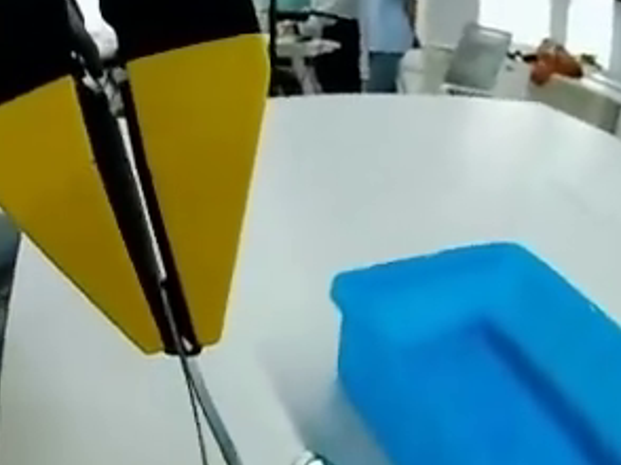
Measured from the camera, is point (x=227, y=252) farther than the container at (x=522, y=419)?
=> no
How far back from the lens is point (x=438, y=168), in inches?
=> 19.3 in
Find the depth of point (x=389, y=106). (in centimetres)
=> 76.4 cm
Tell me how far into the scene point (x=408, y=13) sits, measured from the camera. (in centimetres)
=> 205.0 cm
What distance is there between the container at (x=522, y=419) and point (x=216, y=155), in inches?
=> 7.8 in
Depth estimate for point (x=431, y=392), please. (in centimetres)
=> 20.1 cm
